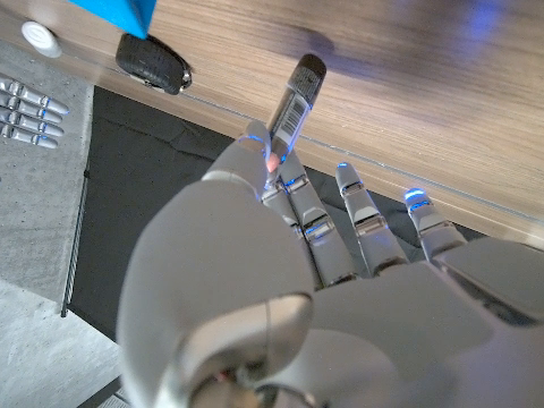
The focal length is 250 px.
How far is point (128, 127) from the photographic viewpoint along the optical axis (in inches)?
36.06

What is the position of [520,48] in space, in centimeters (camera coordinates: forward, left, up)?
(10.6, -10.6, 6.1)

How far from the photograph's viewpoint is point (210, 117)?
21.26 inches

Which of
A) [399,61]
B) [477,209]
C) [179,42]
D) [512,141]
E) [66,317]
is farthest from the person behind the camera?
[66,317]

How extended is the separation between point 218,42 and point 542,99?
0.217 meters

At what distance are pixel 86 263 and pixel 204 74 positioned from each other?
1065 mm

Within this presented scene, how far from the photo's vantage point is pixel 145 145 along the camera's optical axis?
0.895 metres

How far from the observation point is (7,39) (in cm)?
65.9

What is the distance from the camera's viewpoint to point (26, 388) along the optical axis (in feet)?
3.475

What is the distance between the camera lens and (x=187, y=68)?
298mm

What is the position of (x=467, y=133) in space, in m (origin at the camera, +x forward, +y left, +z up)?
(0.186, -0.148, 0.049)

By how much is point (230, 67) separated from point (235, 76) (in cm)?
1.8

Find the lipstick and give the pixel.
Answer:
[295, 100]

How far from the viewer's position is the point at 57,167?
0.921 m

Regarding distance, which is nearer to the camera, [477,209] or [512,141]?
[512,141]

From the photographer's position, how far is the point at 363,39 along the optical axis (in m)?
0.141

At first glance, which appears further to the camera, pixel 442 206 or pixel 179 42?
pixel 442 206

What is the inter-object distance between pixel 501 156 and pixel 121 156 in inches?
41.17
